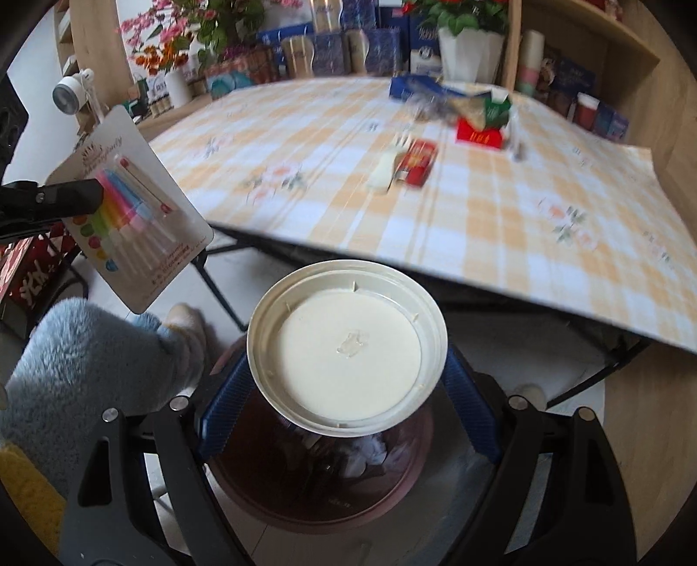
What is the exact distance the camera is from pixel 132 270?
0.369 feet

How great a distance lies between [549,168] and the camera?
0.237 meters

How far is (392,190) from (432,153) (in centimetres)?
7.8

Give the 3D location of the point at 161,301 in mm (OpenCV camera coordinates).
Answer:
(-656, 78, 771)

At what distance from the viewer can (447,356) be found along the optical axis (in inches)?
4.26

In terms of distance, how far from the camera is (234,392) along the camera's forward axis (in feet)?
0.292

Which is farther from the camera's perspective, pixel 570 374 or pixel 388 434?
pixel 570 374

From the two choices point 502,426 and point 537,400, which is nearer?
point 502,426

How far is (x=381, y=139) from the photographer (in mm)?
272

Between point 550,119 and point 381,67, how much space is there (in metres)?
0.551

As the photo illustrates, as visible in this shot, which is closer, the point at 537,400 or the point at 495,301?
the point at 495,301

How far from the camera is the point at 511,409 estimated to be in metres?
0.065

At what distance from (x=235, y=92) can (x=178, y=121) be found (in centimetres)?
43.0

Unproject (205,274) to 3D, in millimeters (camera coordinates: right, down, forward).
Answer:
(-291, -11, 489)

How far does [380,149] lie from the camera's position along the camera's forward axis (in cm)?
25.6

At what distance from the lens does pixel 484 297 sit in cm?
15.4

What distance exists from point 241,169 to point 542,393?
706 millimetres
